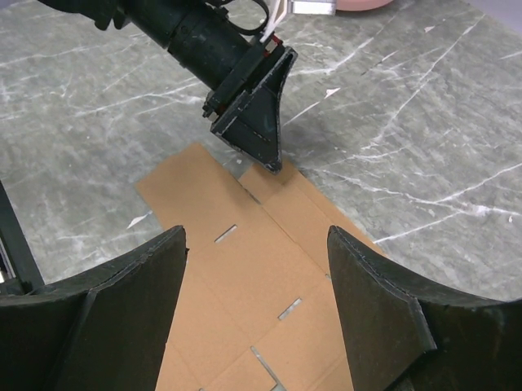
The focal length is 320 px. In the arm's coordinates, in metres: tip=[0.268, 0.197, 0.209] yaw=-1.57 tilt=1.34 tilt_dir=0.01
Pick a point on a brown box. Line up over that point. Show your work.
Brown box: pixel (256, 228)
Going straight down, the gripper lands at: (274, 298)
Gap right in the picture ≈ -0.019 m
Gap up in the picture ≈ 0.076 m
Picture right, in the arm's axes = (cos(yaw), sin(yaw)) = (cos(-1.57), sin(-1.57)) = (0.001, -1.000)
Picture up, in the arm's axes = (-sin(yaw), cos(yaw)) = (1.000, 0.001)
Move = gap right × picture right + gap up × picture up = -0.019 × (0.001, -1.000) + 0.076 × (1.000, 0.001) = (0.076, 0.019) m
New position = tip + move = (0.268, 0.197) + (0.076, 0.019) = (0.344, 0.216) m
Distance to move = √(0.076² + 0.019²) = 0.078 m
Lined up before the move (within 0.02 m)? 0.078 ≥ 0.02, so no
